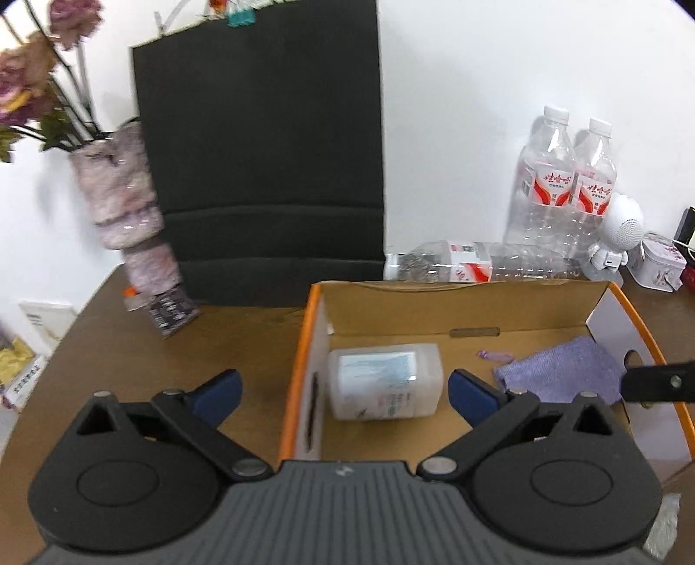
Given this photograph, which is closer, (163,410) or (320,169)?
(163,410)

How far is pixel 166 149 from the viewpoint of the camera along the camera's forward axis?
0.891 ft

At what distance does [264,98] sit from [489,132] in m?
0.27

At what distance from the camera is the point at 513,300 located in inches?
12.18

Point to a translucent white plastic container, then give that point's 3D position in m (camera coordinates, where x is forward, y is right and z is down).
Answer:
[385,380], at (0.238, 0.028, 0.066)

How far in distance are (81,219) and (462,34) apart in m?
0.67

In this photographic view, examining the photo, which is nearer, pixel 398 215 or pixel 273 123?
pixel 273 123

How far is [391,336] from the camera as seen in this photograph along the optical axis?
343mm

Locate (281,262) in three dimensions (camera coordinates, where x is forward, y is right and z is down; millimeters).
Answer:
(351, -73, -33)

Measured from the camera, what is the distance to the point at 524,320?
32.5cm

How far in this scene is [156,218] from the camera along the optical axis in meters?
0.34

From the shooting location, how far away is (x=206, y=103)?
245mm

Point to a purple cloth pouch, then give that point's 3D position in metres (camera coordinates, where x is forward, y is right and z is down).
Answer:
(560,373), at (0.272, 0.214, 0.081)

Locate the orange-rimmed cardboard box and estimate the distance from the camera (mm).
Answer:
(303,347), 246 mm

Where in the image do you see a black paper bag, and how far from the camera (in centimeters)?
[260, 173], 29.0 centimeters

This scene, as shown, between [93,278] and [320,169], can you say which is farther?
[93,278]

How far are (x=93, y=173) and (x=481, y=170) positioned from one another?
478 mm

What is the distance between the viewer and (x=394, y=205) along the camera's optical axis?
42.5 centimetres

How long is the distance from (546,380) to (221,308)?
1.235 ft

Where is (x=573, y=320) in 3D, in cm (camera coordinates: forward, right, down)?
(32.3, 27.0, 3.3)

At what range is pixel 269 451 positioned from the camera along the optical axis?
249mm
